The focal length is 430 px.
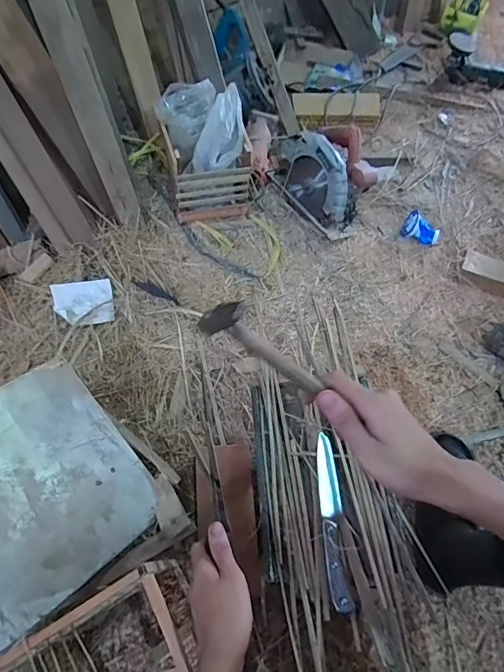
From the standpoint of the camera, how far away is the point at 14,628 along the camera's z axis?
21.58 inches

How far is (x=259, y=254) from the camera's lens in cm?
109.0

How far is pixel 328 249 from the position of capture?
1.115 m

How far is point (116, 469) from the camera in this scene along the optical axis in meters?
0.686

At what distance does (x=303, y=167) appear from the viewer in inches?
44.30

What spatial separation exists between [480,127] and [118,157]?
1.120 m

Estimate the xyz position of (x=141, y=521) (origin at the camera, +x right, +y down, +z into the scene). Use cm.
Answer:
(-17.0, 28.5, 66.5)

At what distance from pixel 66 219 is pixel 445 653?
3.711 feet

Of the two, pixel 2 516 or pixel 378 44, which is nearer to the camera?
pixel 2 516

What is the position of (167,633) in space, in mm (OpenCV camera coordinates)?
(-81, 284, 414)

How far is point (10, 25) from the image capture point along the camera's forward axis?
2.724ft

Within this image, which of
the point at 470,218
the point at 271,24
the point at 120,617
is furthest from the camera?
the point at 271,24

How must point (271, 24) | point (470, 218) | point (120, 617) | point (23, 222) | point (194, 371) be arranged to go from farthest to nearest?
point (271, 24)
point (470, 218)
point (23, 222)
point (194, 371)
point (120, 617)

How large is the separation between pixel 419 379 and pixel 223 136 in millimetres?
697

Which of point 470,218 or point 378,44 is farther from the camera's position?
point 378,44

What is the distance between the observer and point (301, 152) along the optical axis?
1.074 metres

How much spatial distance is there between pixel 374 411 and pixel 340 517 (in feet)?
0.800

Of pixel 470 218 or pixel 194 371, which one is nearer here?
pixel 194 371

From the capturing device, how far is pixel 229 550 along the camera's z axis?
0.463 metres

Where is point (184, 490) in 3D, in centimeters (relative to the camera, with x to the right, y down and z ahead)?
(-12.6, 28.8, 80.5)

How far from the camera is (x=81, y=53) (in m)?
0.867

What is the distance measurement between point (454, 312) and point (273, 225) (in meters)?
0.490

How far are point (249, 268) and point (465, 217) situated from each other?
604 millimetres
